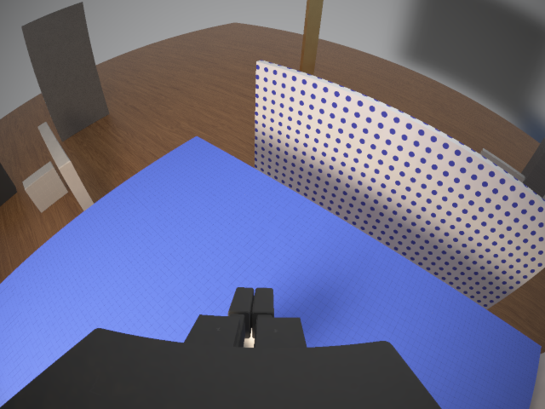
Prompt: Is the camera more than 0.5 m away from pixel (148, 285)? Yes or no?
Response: no

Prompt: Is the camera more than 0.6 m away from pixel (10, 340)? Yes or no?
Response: no

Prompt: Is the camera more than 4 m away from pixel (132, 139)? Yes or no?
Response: no

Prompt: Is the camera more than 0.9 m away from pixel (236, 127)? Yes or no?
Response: yes

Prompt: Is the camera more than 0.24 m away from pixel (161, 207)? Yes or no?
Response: yes

